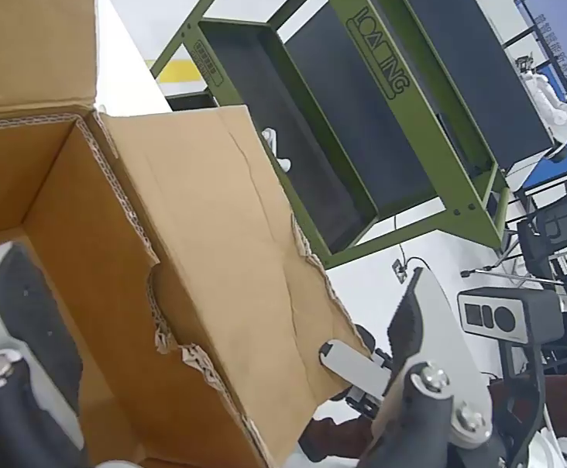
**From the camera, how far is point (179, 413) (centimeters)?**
roughly 23.2cm

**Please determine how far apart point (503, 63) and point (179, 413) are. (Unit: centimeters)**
roughly 118.9cm

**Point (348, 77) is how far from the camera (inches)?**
roughly 48.5in

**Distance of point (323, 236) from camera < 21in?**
no

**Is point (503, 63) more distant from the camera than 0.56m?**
yes

